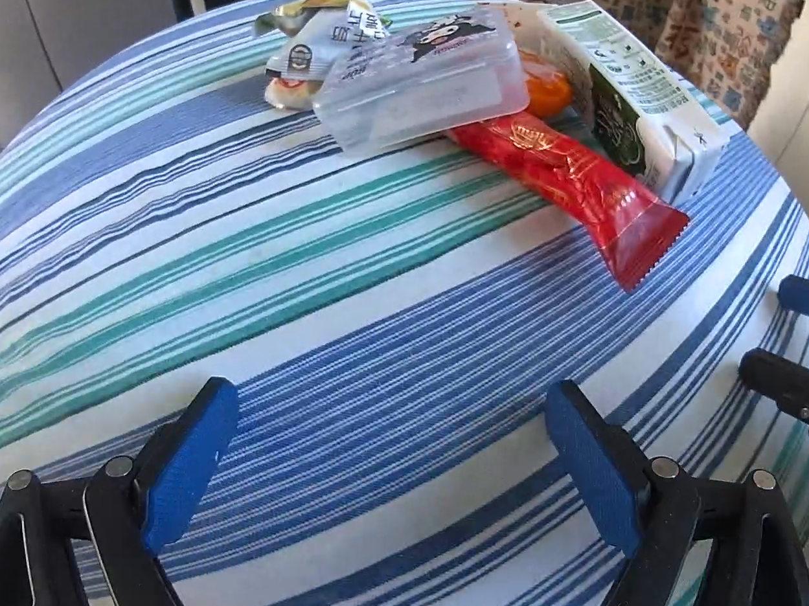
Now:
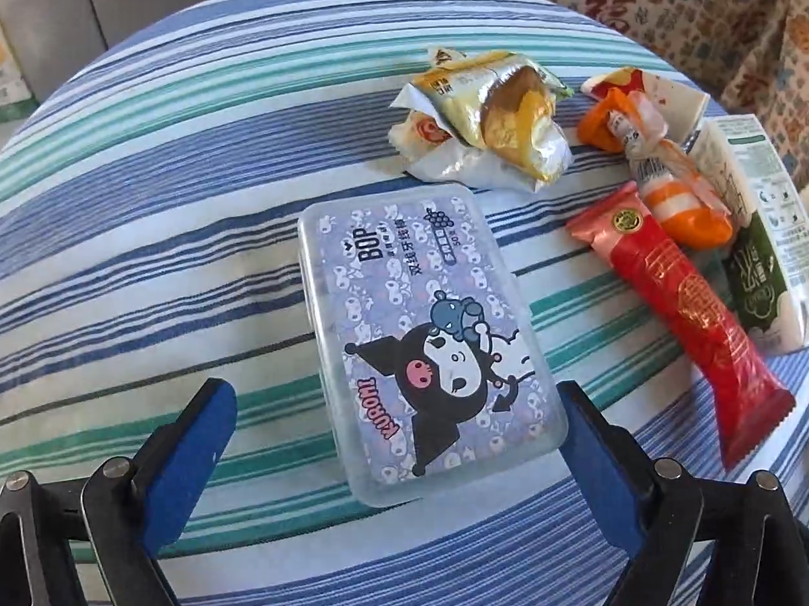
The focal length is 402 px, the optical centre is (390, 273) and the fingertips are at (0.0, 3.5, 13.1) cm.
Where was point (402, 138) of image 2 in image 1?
[272, 93]
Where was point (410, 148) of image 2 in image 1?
[278, 98]
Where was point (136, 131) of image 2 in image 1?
[85, 136]
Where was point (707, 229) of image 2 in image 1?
[541, 90]
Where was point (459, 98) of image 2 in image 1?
[305, 43]
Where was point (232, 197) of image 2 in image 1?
[149, 158]
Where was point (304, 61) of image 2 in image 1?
[216, 64]
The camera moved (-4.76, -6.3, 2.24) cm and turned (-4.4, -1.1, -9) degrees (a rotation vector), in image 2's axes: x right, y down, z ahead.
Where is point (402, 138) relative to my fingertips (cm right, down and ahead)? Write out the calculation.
Match in image 1: (272, 93)
Lens distortion: too large to triangulate
Depth ~ 16.0 cm
Right of the camera ~ 0.5 cm
Down from the camera ~ -5.6 cm
Offset = (right, down, depth) - fingertips = (0.5, -5.6, 16.0) - (0.0, 3.5, 13.1) = (0.5, -9.1, 2.9) cm
Between the fingers? no
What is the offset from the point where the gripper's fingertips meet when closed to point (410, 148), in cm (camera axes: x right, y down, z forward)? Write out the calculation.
Match in image 1: (278, 98)
Lens distortion: too large to triangulate
Depth ~ 15.9 cm
Right of the camera ~ 0.8 cm
Down from the camera ~ -5.1 cm
Offset = (right, down, depth) - fingertips = (0.8, -5.1, 15.9) - (0.0, 3.5, 13.1) = (0.8, -8.6, 2.8) cm
Between the fingers? no
